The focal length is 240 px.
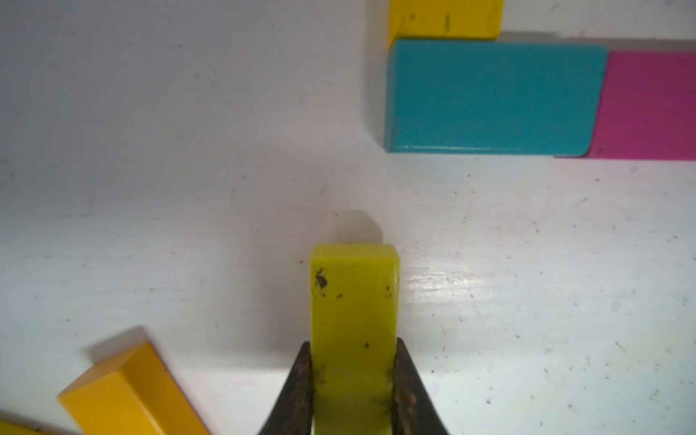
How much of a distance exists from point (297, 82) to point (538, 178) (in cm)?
8.9

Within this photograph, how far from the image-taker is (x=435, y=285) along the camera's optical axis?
0.09m

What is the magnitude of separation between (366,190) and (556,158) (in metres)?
0.07

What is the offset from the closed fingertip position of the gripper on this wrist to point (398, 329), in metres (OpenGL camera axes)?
(0.021, 0.006, -0.004)

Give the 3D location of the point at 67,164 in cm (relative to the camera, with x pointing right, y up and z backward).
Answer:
(-10.0, 1.7, -8.7)

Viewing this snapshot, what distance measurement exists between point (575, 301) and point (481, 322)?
0.04m

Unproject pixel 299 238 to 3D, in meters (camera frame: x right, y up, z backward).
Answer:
(-0.018, -0.009, -0.092)

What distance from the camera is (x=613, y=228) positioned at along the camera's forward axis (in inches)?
3.51

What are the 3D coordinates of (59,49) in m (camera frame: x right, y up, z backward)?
(-0.094, 0.050, -0.079)

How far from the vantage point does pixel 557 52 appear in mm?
66

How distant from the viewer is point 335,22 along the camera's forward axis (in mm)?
77

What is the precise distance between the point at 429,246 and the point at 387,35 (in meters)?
0.07

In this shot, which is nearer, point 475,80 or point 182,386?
point 475,80

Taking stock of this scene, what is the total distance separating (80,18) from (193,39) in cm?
3.6

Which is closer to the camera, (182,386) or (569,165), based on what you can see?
(569,165)

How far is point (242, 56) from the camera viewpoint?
80 mm

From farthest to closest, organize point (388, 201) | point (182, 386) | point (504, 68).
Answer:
point (182, 386) > point (388, 201) > point (504, 68)

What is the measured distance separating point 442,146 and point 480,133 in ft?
0.04

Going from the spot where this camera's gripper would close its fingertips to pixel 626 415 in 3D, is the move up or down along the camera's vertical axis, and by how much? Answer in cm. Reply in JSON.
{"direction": "down", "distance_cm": 3.3}

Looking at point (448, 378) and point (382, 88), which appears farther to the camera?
point (448, 378)

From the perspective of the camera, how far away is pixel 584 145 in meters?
0.07

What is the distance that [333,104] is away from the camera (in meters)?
0.08

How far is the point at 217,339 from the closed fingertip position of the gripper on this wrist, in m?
0.06

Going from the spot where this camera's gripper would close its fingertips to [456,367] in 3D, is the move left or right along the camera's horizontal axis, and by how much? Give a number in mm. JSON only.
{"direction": "right", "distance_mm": 47}

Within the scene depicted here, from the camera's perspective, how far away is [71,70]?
0.08 meters

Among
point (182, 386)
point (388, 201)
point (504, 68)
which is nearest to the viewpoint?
point (504, 68)

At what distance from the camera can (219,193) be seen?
8.9 cm
